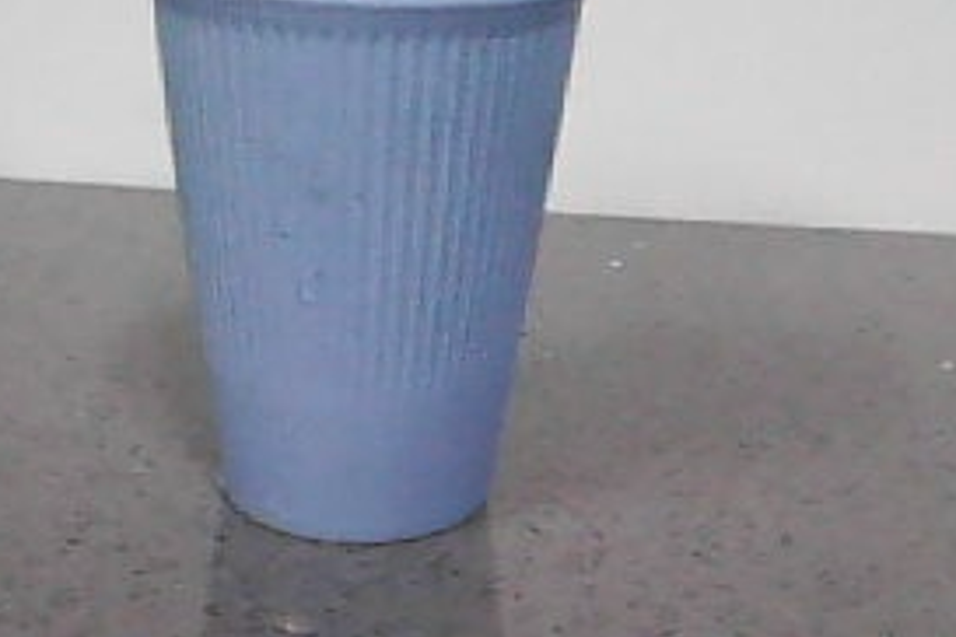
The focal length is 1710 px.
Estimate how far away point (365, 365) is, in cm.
31.6
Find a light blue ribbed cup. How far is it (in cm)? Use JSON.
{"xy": [362, 75], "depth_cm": 28.5}
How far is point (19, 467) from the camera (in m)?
0.369
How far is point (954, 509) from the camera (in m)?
0.362
